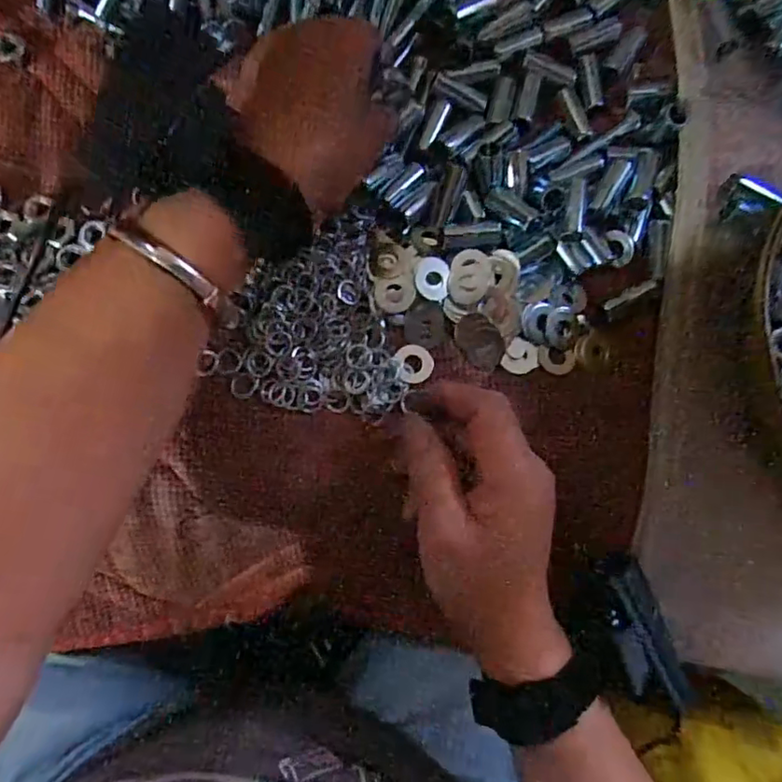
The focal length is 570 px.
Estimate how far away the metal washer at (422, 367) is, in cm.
30.6
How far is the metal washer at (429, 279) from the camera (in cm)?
30.8
